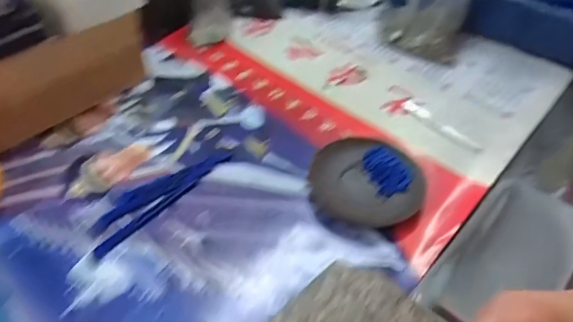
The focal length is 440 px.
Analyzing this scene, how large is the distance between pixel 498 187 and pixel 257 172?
24.7 cm

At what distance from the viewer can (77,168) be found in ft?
1.493

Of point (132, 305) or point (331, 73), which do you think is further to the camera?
point (331, 73)

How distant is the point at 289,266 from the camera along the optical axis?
0.390 metres

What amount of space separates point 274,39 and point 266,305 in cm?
45.0

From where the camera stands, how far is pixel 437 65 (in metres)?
0.597

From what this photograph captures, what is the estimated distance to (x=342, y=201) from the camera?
0.444 metres

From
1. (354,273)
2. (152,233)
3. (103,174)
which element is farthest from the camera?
(103,174)

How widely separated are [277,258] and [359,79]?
0.946 feet

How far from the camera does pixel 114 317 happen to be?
1.161 ft

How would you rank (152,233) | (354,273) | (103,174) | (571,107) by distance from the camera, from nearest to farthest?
1. (354,273)
2. (152,233)
3. (103,174)
4. (571,107)

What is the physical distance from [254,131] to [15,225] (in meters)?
0.254

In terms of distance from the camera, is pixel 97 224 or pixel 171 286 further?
pixel 97 224

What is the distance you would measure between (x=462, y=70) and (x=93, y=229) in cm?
49.5

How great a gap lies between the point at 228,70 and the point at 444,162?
0.938 ft

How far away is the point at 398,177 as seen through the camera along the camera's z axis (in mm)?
450

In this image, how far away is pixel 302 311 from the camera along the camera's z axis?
335 mm

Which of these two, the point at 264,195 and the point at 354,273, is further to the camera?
the point at 264,195

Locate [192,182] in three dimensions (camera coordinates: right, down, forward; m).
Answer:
(-0.095, 0.022, 0.447)

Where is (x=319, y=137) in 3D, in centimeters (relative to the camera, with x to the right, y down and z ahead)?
(3.9, -2.7, 52.3)

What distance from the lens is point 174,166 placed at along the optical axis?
1.526 ft

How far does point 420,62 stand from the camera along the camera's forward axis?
0.610 m

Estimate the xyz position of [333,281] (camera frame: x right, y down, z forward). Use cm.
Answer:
(3.8, 9.5, 35.1)
